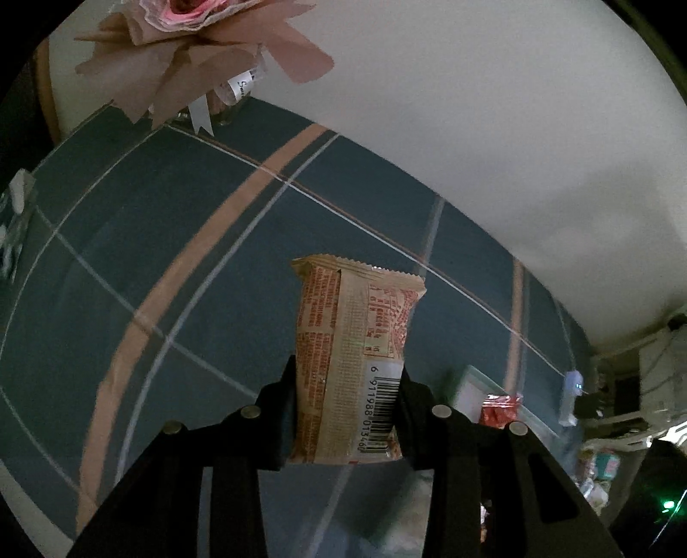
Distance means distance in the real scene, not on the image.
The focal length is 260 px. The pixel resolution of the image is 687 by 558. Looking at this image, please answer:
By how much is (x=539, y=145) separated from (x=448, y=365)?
33.7 cm

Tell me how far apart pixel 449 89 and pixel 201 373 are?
433 millimetres

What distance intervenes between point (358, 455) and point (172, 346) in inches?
7.34

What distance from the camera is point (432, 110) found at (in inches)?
11.32

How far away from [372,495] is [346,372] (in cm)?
20.2

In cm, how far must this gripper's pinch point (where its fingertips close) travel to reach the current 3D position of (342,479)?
15.1

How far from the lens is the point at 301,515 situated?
0.565ft

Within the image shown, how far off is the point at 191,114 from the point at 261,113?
0.132 metres

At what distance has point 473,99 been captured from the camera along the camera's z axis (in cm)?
24.9

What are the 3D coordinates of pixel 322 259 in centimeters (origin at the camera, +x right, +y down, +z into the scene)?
(-0.8, -1.4, 10.3)

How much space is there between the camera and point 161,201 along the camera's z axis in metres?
0.229

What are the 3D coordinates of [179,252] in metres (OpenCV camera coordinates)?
(-0.160, -0.041, 0.220)

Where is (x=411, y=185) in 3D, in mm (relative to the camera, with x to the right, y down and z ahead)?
(106, -169, 376)

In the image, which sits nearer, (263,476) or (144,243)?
(263,476)

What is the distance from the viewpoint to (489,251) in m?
0.392

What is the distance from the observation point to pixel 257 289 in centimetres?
23.7

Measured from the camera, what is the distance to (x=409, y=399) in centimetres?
8.4

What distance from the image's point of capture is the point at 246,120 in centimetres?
31.4

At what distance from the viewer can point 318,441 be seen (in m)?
0.084

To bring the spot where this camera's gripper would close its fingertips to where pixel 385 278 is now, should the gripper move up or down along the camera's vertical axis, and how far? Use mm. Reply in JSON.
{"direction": "up", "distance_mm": 41}

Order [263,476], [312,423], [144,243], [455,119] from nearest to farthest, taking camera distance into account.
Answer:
[312,423], [263,476], [144,243], [455,119]

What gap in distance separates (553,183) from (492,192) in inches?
4.31

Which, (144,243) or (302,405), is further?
(144,243)

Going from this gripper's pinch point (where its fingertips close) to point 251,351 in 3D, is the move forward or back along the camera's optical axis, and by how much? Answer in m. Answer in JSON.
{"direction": "forward", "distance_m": 0.085}

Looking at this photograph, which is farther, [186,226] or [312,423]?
[186,226]

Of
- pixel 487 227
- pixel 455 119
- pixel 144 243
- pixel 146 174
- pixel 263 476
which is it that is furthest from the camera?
pixel 487 227

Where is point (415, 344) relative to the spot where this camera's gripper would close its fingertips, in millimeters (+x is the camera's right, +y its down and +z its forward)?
(79, 19, 145)
